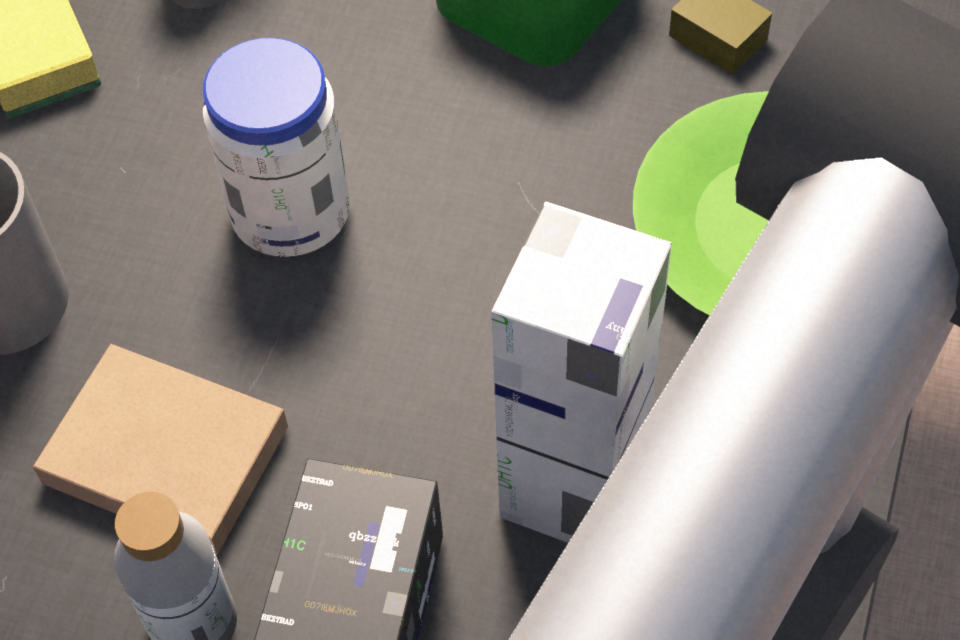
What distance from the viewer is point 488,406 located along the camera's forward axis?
96.1 centimetres

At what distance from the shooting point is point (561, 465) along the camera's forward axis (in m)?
0.841

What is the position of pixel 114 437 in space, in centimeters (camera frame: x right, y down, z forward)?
(-20.1, 6.5, 93.2)

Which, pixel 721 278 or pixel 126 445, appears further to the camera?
pixel 721 278

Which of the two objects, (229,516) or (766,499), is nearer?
(766,499)

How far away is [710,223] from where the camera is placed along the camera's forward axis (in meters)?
1.019

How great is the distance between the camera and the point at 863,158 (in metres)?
0.566

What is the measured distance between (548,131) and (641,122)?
59 mm

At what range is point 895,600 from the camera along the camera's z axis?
1.549 meters

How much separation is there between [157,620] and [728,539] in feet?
1.341

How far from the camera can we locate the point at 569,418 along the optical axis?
0.796 m

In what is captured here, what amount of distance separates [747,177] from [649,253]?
0.164 metres

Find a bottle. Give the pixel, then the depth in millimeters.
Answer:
[171,572], 804 millimeters

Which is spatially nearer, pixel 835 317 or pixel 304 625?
pixel 835 317

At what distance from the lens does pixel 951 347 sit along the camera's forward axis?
1.688m

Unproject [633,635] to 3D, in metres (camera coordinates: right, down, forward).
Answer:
(0.045, 0.093, 0.498)

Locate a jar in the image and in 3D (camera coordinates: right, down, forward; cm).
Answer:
[276,146], at (-11.2, -9.5, 92.8)

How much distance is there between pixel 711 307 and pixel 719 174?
108 millimetres

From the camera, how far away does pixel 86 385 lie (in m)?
0.950
